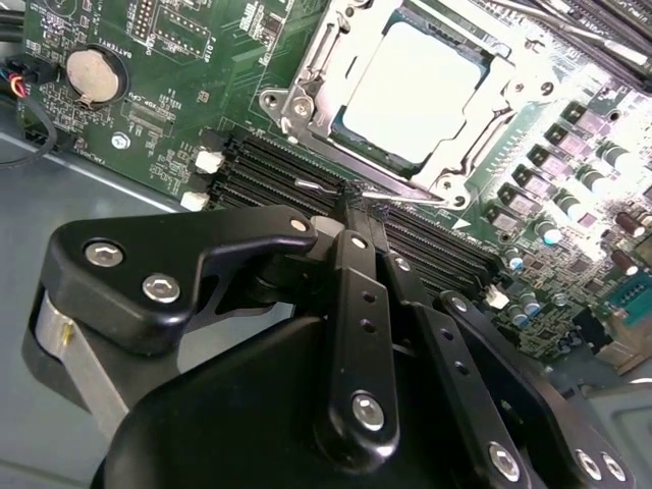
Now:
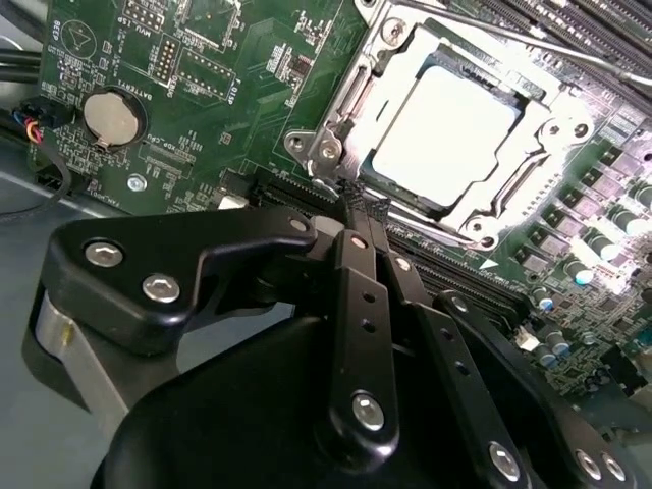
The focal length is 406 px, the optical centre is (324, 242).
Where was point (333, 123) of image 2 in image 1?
[304, 81]
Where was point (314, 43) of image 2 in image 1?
[284, 1]
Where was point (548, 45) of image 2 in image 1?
[512, 3]
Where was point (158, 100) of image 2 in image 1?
[137, 58]
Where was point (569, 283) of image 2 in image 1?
[540, 244]
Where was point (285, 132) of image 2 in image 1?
[260, 91]
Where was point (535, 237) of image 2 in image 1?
[505, 197]
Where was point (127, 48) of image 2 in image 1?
[106, 6]
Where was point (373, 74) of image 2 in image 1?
[341, 31]
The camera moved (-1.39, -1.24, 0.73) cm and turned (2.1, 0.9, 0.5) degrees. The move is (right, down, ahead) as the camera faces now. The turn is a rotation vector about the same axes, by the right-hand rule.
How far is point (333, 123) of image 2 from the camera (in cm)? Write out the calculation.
Same point in image 1: (304, 81)
Lens distortion: small
Corrected for the turn = (304, 81) rotated by (-2.1, -0.9, -0.5) degrees = (297, 98)
Shift in x = 297 − 333 = -36 px
Pixels from centre = 297 − 324 = -27 px
Depth = (focal length × move right − pixels from centre × move ahead) / shift = (406 × (-1.39) − (-27) × 0.73) / (-36) = (-564.34 − (-19.71)) / (-36) = -544.63 / (-36) = 15.1 cm
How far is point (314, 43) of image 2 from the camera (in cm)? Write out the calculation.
Same point in image 1: (284, 1)
Lens distortion: small
Corrected for the turn = (284, 1) rotated by (-2.1, -0.9, -0.5) degrees = (276, 21)
Shift in x = 276 − 314 = -38 px
Pixels from centre = 276 − 324 = -48 px
Depth = (focal length × move right − pixels from centre × move ahead) / shift = (406 × (-1.39) − (-48) × 0.73) / (-38) = (-564.34 − (-35.04)) / (-38) = -529.3 / (-38) = 13.9 cm
